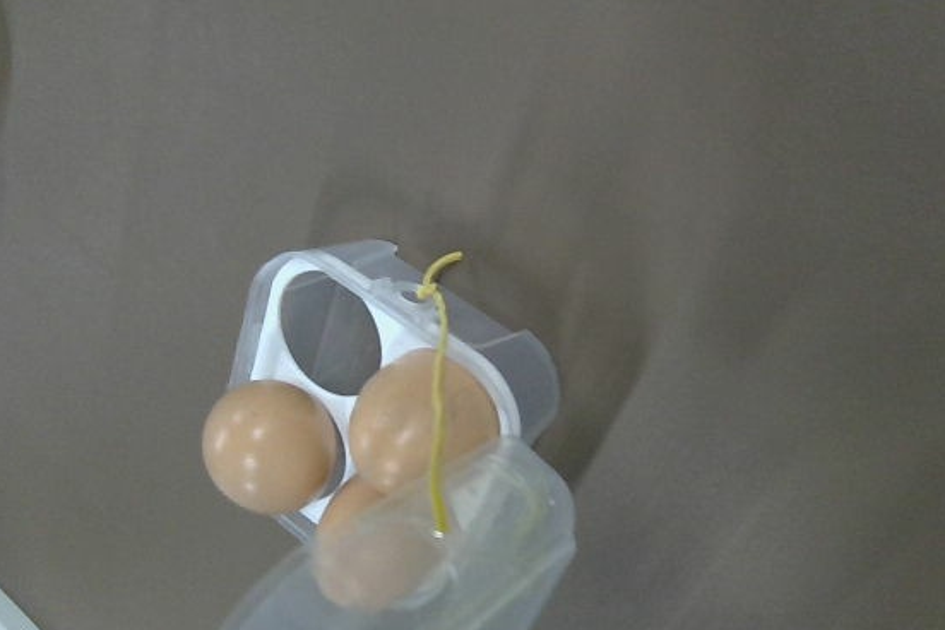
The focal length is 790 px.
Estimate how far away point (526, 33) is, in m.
0.221
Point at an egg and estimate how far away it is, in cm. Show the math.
Pixel: (271, 437)
Opposite edges: (212, 411), (326, 481)
Apparent size = √((326 - 212)² + (481 - 411)²) = 134 px
Real size ≈ 4.3 cm
Depth = focal length · real size / apparent size = 790 · 4.3 / 134 = 25.4 cm
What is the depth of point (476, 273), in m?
0.254
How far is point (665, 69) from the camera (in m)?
0.206
